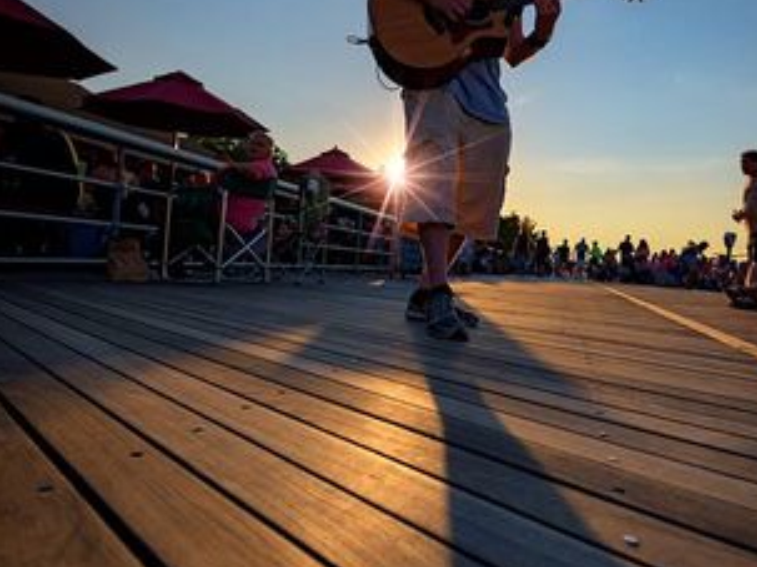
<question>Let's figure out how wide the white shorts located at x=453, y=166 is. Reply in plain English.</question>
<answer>Width-wise, the white shorts located at x=453, y=166 comes in at 38 centimetres.</answer>
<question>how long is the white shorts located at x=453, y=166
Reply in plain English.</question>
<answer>At its longest, the white shorts located at x=453, y=166 measures roughly 56 centimetres.</answer>
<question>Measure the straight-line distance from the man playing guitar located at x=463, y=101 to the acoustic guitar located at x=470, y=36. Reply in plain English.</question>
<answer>The Euclidean distance from the man playing guitar located at x=463, y=101 to the acoustic guitar located at x=470, y=36 measures 23 centimetres.</answer>
